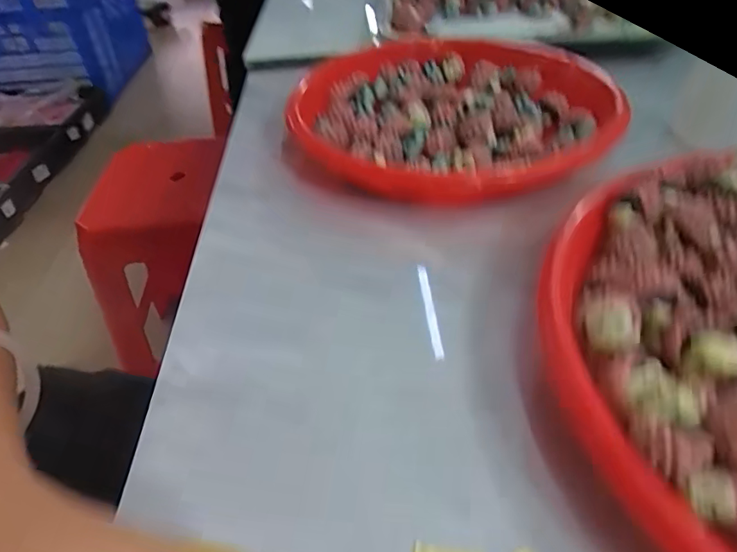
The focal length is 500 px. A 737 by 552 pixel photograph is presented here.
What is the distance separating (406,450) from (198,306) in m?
0.109

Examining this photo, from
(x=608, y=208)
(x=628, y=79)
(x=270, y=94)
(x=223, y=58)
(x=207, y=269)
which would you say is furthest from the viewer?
(x=223, y=58)

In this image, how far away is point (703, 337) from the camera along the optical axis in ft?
0.483

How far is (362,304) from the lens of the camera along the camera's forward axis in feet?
0.703

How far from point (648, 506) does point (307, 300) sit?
0.144 meters

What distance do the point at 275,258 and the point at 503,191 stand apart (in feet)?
0.388

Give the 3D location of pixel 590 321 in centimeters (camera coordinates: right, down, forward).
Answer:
(7.3, 1.5, 16.4)

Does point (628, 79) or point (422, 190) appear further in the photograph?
point (628, 79)

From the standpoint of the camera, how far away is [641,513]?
0.401 feet

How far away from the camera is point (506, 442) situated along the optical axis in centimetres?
16.3

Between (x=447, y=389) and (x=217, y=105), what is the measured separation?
78.55 inches

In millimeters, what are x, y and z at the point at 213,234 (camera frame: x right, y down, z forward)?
(-79, -21, 254)

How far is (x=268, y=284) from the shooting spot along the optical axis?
0.748 feet

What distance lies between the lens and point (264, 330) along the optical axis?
0.209m

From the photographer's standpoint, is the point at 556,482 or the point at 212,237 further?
the point at 212,237

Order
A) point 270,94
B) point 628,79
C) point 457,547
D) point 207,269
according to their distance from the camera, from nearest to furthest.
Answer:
point 457,547
point 207,269
point 270,94
point 628,79

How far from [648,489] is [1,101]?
2.594 meters

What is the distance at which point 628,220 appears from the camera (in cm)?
20.3

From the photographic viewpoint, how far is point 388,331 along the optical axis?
7.91 inches

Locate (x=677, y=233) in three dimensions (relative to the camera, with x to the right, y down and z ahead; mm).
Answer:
(123, -17, 200)

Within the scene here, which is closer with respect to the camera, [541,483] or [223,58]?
[541,483]

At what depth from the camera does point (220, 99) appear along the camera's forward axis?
74.85 inches

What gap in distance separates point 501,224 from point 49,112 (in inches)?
97.87
